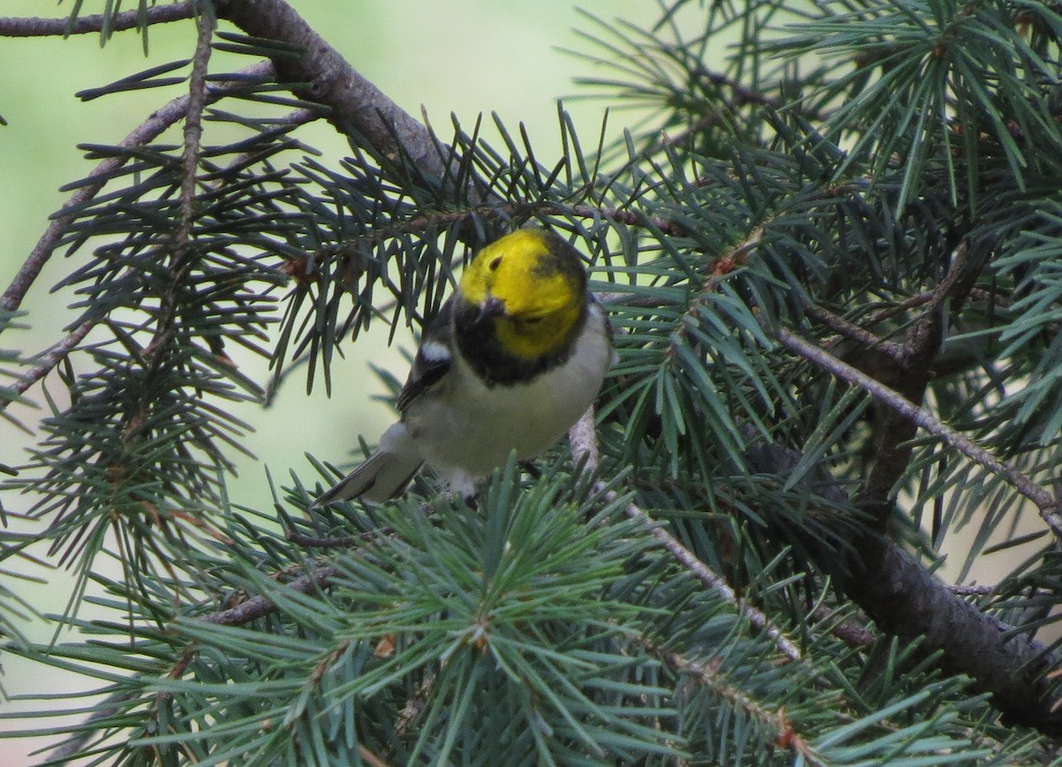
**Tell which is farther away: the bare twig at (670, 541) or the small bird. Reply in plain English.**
the small bird

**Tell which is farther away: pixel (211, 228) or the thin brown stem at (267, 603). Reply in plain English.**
pixel (211, 228)

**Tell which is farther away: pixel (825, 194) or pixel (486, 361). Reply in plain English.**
pixel (486, 361)

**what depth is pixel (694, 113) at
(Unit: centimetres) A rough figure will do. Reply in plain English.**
That's 56 centimetres.

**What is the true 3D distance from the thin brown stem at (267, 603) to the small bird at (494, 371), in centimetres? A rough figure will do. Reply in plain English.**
Just about 15 centimetres.

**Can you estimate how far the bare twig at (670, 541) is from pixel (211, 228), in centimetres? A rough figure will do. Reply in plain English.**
Looks like 14 centimetres.

